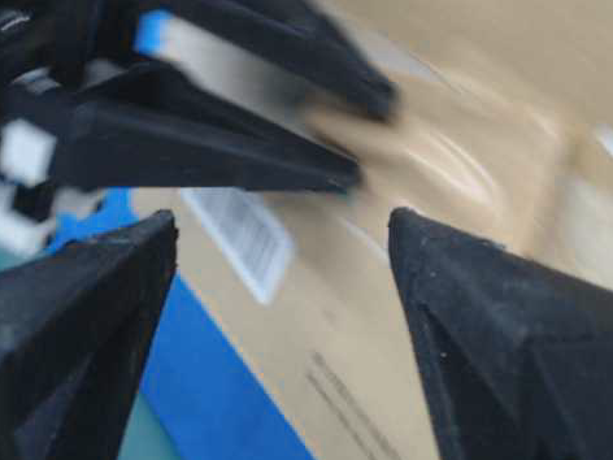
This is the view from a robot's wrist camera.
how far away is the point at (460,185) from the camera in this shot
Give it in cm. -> Roughly 19.3 centimeters
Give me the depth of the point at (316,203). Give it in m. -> Roughly 0.236 meters
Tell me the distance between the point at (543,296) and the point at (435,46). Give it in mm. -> Roughly 113 millimeters
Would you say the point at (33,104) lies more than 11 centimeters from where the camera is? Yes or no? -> Yes
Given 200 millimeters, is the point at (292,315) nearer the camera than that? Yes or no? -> No
